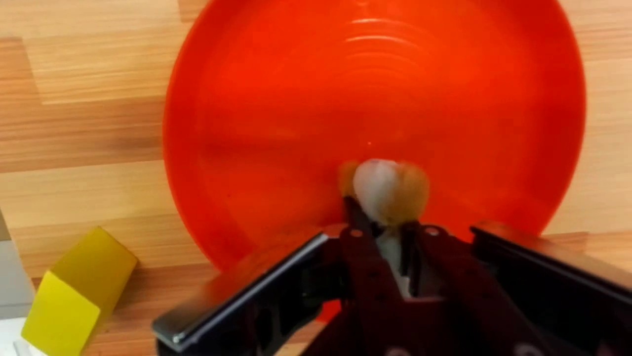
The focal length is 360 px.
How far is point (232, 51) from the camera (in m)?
0.163
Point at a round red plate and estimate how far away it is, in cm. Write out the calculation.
Location: (435, 83)
Edge pixels: (164, 134), (582, 134)
Apparent size = 582 - 164 = 418 px
Actual size ≈ 19.5 cm
Distance from the camera = focal length × actual size / apparent size = 360 × 19.5 / 418 = 16.8 cm
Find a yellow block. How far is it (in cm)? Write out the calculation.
Location: (82, 286)
Edge pixels: (47, 271), (107, 317)
Apparent size = √((107 - 47)² + (317 - 271)²) = 76 px
Actual size ≈ 3.6 cm
Distance from the camera = focal length × actual size / apparent size = 360 × 3.6 / 76 = 17.1 cm
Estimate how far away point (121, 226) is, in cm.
19.6
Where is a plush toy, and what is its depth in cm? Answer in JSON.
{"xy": [387, 184], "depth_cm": 15.2}
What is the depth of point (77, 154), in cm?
18.3
